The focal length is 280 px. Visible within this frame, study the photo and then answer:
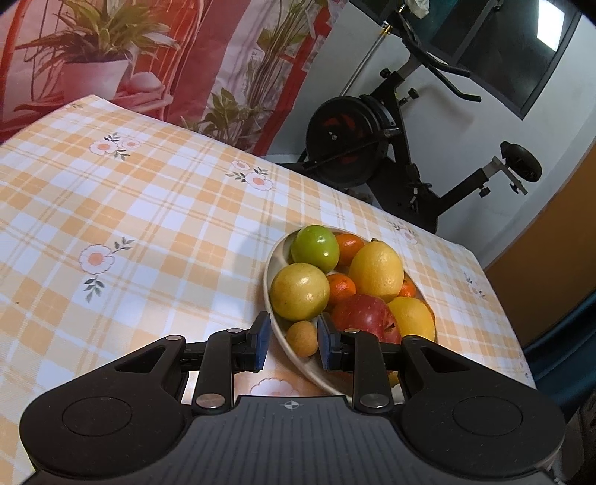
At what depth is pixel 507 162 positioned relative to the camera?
0.787 meters

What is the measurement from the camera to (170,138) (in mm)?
341

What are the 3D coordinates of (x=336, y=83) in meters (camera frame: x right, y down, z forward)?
(0.251, -0.939, 1.334)

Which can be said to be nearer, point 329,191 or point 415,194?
point 329,191

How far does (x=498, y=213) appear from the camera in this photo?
1080 mm

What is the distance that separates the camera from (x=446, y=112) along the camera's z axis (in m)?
1.119

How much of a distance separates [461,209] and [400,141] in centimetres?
47.9

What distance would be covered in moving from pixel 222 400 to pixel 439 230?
1.498 metres

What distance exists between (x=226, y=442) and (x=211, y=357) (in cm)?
3.8

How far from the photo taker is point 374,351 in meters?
0.086

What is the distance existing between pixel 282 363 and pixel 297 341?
0.99 inches

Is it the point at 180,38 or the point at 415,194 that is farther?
the point at 415,194

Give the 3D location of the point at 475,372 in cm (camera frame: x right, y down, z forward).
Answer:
(5.2, 3.4, 6.1)

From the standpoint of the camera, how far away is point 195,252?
23.4 cm

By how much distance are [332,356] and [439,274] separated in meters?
0.378

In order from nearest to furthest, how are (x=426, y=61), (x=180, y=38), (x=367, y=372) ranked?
(x=367, y=372), (x=180, y=38), (x=426, y=61)

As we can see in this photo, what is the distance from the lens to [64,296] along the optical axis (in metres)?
0.149

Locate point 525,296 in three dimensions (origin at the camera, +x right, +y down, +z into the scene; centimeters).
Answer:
(72.5, 13.6, 62.8)

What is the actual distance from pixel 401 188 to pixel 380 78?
721mm

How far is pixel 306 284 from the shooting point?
0.661 ft

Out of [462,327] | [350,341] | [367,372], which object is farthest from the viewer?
[462,327]

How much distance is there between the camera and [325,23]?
659 millimetres

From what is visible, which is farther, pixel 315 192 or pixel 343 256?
pixel 315 192
